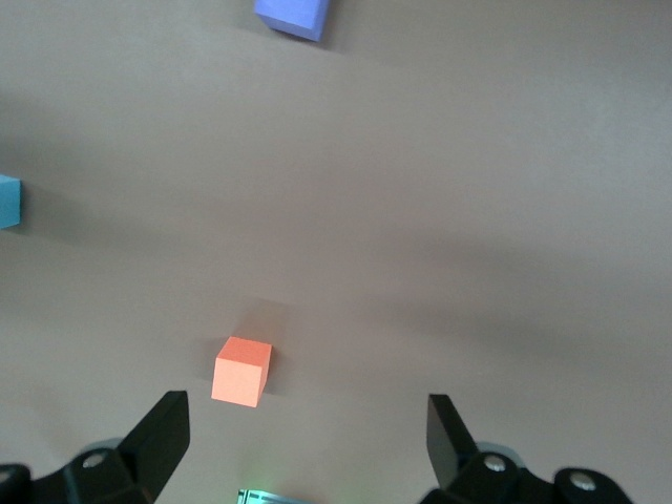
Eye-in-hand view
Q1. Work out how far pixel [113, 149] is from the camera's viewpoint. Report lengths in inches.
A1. 19.7 in

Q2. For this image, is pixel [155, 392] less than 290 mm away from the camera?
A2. no

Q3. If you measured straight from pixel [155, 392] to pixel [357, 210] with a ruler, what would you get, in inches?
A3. 16.1 in

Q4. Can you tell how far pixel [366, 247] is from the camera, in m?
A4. 0.522 m

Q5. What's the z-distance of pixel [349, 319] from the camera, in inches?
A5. 21.8 in

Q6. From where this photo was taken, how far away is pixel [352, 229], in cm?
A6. 51.6 cm

